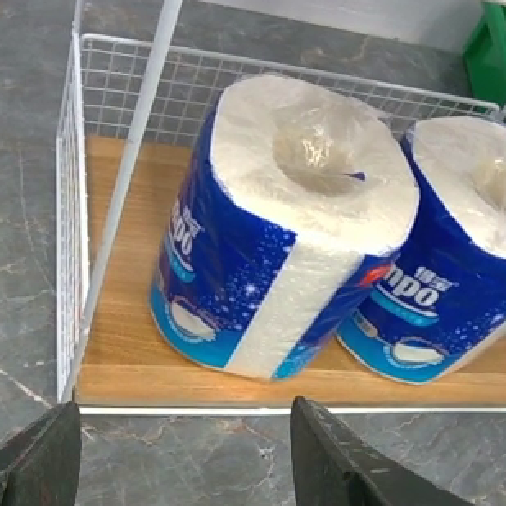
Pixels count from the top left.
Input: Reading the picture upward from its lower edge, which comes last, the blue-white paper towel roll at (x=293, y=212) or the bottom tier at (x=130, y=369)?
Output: the blue-white paper towel roll
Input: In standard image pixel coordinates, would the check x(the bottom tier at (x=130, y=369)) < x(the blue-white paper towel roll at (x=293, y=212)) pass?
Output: yes
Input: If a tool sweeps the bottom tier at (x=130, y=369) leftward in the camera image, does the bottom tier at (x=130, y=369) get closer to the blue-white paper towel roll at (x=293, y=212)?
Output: no
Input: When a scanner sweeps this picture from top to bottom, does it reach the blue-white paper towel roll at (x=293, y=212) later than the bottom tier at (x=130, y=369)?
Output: no
